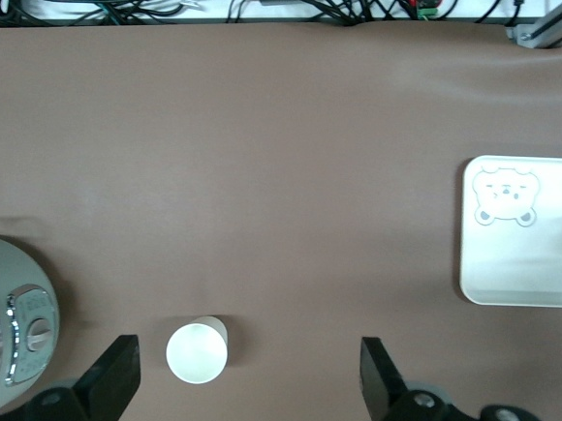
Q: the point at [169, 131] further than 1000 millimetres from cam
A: Nope
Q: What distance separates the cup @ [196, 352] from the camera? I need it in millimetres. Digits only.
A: 476
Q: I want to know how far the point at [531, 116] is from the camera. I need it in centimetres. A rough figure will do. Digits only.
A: 57
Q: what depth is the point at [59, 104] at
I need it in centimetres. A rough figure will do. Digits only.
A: 56
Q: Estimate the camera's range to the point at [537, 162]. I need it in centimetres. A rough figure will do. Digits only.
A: 57
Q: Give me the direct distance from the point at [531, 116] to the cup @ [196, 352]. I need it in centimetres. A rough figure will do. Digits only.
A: 60
